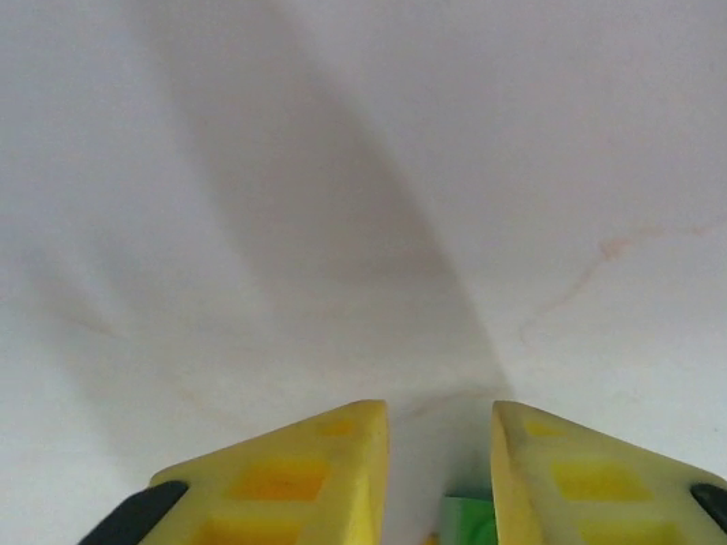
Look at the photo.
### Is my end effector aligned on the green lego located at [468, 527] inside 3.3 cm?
nope

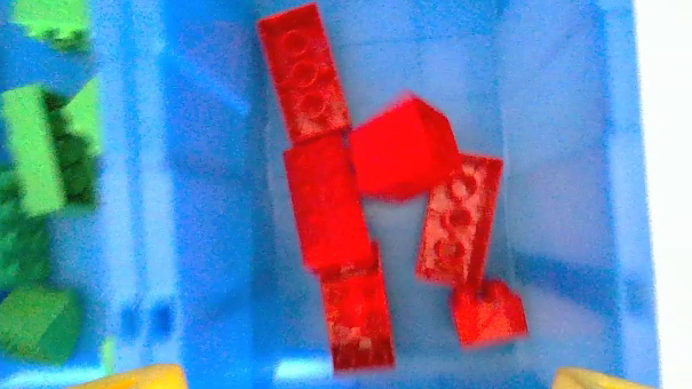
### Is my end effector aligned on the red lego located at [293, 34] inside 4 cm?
nope

